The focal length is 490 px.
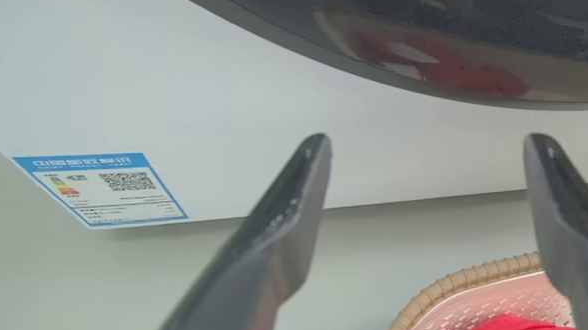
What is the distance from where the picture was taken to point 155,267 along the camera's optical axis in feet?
1.323

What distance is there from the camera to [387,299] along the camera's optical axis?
1.274 feet

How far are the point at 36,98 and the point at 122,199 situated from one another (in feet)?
0.388

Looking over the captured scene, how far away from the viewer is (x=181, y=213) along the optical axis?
1.288 ft

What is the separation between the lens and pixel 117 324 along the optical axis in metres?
0.384

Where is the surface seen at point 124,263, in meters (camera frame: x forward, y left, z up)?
(0.405, 0.120, -0.072)

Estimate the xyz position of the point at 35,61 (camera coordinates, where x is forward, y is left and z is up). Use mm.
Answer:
(240, 109, 45)

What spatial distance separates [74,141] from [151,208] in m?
0.094

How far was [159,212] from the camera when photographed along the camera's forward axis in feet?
1.271

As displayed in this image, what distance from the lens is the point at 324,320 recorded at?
38.3cm

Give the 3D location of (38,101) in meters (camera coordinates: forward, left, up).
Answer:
(0.267, 0.119, 0.031)

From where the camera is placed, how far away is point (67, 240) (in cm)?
41.4

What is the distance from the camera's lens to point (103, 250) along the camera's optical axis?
0.410 meters

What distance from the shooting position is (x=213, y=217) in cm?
39.9
